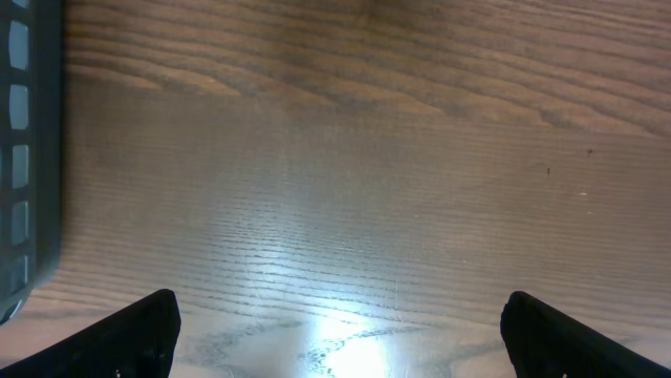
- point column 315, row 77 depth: 265 millimeters.
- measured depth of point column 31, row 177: 224 millimeters.
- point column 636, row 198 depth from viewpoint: 291 millimeters.
